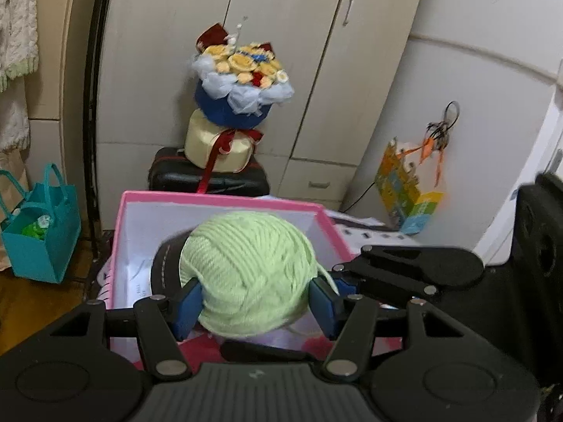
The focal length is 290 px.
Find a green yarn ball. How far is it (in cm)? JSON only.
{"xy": [254, 264], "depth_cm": 14.1}
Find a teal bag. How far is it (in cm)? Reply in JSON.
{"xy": [42, 261], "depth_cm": 68.5}
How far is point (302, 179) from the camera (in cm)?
120.1
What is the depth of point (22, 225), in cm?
71.4
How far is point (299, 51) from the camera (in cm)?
84.8
